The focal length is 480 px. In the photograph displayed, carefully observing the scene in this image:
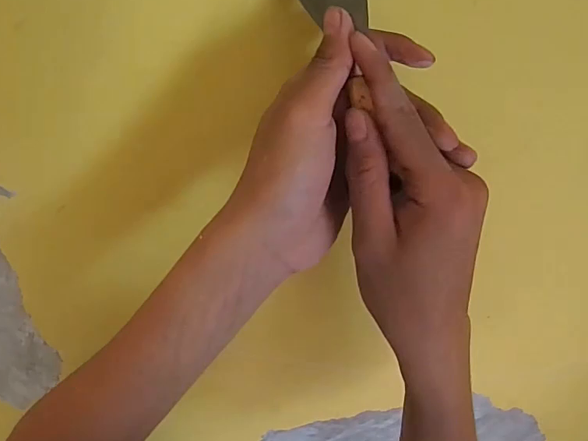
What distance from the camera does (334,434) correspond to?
58.7cm

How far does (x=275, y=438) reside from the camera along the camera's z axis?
0.596 meters

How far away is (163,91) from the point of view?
30.0 cm

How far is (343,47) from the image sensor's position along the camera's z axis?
0.719 feet

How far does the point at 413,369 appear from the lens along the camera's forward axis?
0.808ft

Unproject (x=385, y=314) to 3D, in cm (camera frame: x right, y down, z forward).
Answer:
(4.8, 4.6, 23.7)

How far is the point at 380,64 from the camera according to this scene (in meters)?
0.216

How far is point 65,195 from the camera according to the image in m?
0.341

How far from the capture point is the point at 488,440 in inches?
24.08

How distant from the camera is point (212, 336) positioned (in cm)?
24.8
